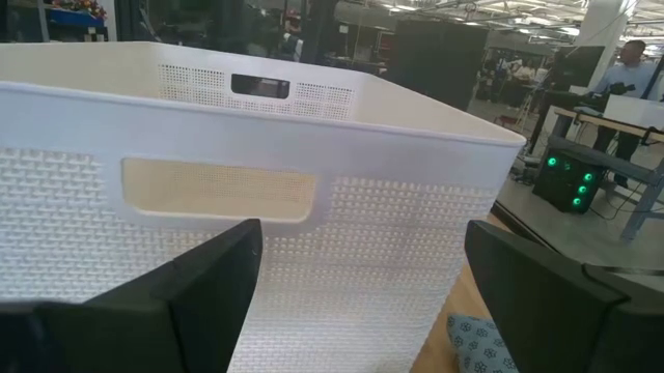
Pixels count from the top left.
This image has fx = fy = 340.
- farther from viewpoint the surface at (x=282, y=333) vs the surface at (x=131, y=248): surface at (x=282, y=333)
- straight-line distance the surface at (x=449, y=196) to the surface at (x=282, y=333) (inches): 4.4
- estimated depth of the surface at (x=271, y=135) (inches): 5.0
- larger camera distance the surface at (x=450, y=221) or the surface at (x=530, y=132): surface at (x=530, y=132)
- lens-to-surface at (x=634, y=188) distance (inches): 104.4
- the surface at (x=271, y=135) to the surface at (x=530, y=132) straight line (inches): 166.5
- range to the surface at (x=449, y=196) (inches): 6.1
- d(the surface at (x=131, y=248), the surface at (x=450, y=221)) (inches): 5.6
